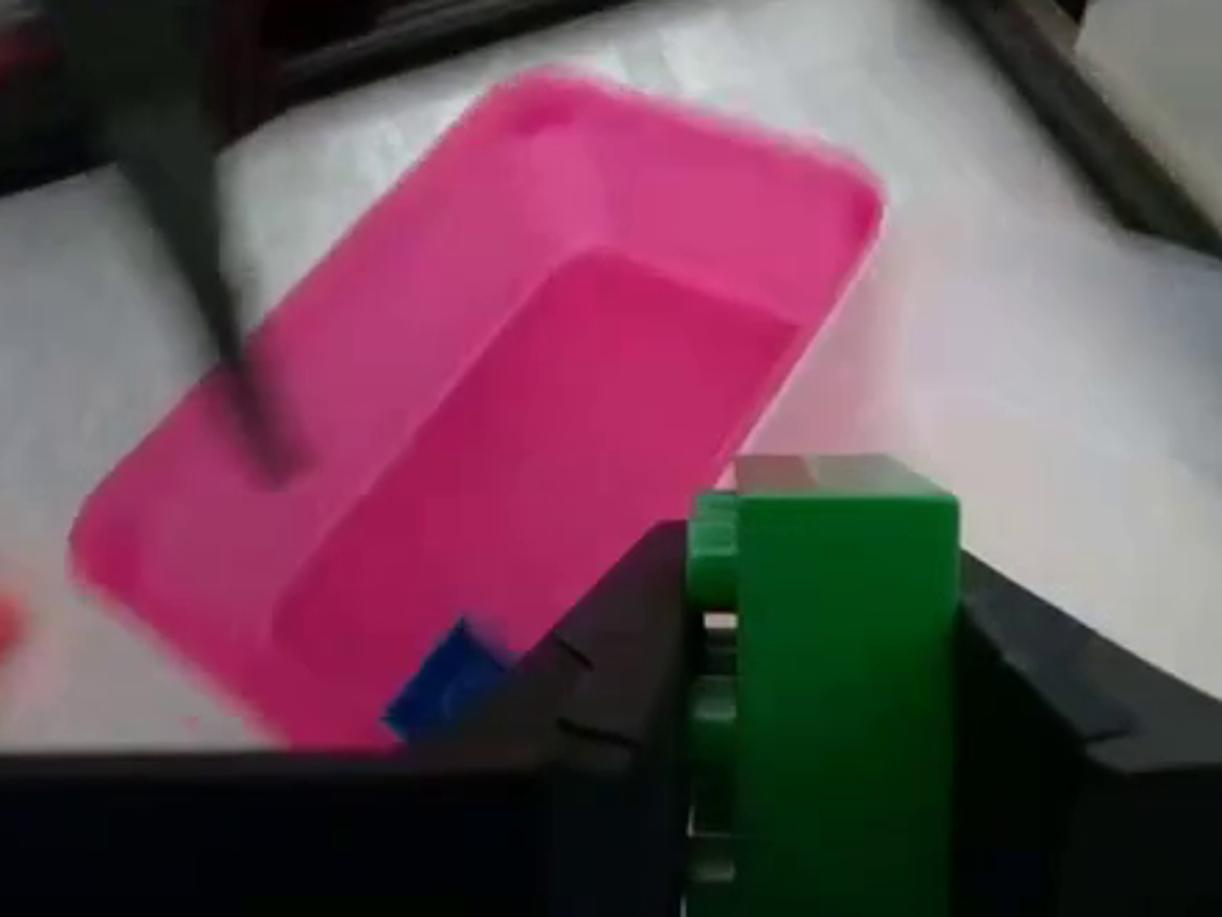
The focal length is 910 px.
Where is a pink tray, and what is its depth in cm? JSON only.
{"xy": [534, 345], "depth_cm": 30.4}
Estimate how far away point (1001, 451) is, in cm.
25.9
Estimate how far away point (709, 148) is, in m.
0.261
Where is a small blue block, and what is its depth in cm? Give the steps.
Pixel: (459, 671)
Endpoints: (397, 733), (485, 645)
Size in pixels = √((485 − 397)² + (733 − 645)²) = 124 px
Actual size ≈ 2.9 cm
Distance from the camera = focal length × actual size ÷ size in pixels = 910 × 2.9 ÷ 124 = 21.3 cm
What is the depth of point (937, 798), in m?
0.078
